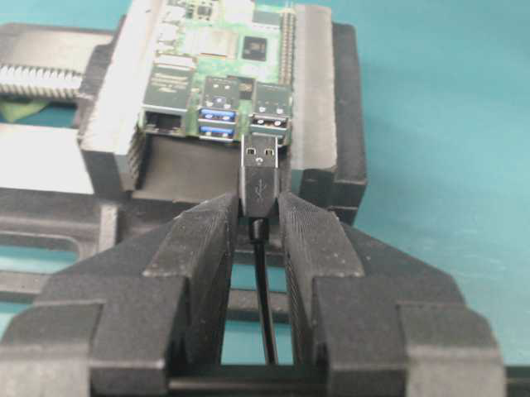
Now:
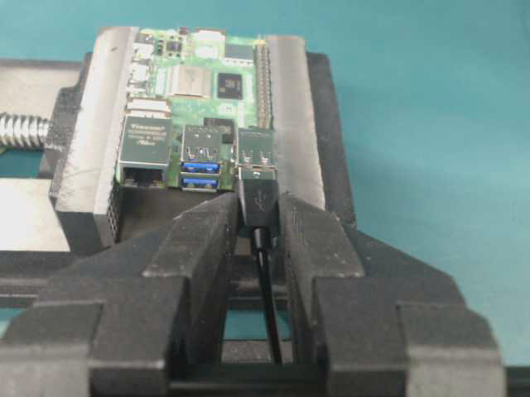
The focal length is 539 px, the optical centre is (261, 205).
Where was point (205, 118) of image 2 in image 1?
[228, 76]
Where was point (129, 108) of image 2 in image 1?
[156, 63]
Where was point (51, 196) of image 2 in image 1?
[78, 139]
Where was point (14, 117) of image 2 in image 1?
[51, 69]
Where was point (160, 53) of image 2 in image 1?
[190, 16]
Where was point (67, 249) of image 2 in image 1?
[91, 191]
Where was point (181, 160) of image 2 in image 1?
[200, 107]
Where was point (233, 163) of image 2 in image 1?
[249, 116]
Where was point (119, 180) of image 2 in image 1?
[141, 126]
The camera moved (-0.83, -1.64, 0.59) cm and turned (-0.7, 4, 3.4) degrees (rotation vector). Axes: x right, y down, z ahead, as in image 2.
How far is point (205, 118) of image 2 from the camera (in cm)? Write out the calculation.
Same point in image 1: (228, 76)
Lens distortion: small
With the camera's turn undone = (228, 76) rotated by (0.7, -4, -3.4) degrees = (182, 71)
Disparity in y = 71 - 118 = -47 px
Pixels from centre = 71 - 205 = -134 px
Depth = (focal length * move down - pixels from centre * move ahead) / disparity = (539 * (-1.64) - (-134) * 0.59) / (-47) = (-883.96 - (-79.06)) / (-47) = -804.9 / (-47) = 17.1 cm
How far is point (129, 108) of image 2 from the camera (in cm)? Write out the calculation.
Same point in image 1: (156, 63)
Lens distortion: small
With the camera's turn undone = (156, 63) rotated by (0.7, -4, -3.4) degrees = (107, 61)
Disparity in y = 61 - 108 = -47 px
Pixels from centre = 61 - 205 = -144 px
Depth = (focal length * move down - pixels from centre * move ahead) / disparity = (539 * (-1.64) - (-144) * 0.59) / (-47) = (-883.96 - (-84.96)) / (-47) = -799 / (-47) = 17.0 cm
